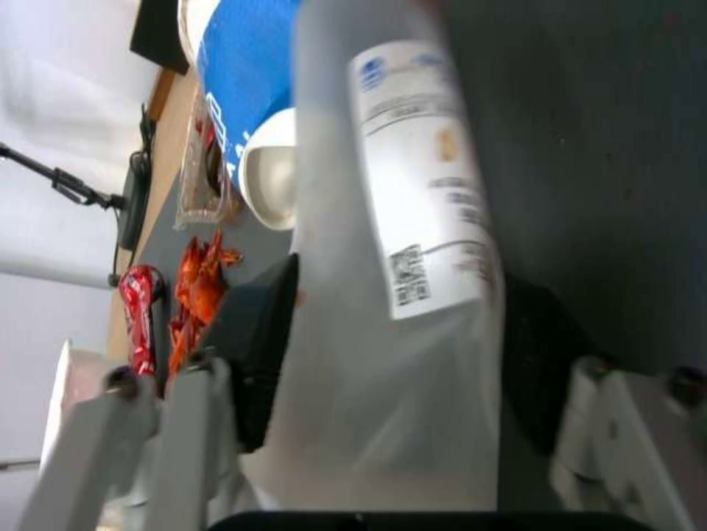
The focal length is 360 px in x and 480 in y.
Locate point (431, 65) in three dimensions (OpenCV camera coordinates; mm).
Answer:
(27, -52, 124)

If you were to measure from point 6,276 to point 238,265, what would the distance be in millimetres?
1172

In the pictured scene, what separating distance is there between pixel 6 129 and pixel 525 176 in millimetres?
1007

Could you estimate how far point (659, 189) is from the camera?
0.098m

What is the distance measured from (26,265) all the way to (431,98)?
139.6cm

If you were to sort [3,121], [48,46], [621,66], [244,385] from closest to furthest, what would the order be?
[244,385], [621,66], [48,46], [3,121]

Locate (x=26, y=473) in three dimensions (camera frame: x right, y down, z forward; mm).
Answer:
(-954, 454, 1032)

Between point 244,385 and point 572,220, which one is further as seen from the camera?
point 572,220

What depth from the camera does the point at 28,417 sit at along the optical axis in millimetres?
1040

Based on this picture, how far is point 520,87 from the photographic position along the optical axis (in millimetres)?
134

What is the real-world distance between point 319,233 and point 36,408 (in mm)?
1358

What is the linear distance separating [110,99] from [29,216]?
17.11 inches

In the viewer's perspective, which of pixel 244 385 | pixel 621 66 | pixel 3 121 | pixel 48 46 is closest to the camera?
pixel 244 385

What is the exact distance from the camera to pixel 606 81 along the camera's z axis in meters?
0.112

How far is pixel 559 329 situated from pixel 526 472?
0.147 feet

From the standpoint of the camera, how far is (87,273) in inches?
45.60

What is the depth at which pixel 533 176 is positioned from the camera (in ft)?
0.413

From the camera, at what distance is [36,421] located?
105.1 centimetres

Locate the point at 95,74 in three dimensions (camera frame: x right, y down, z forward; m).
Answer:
(-0.451, -0.249, 0.615)

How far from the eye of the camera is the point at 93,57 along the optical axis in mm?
596

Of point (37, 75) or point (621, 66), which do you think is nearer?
point (621, 66)

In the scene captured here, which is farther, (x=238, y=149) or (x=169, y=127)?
(x=169, y=127)

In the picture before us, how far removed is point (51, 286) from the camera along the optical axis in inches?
43.03
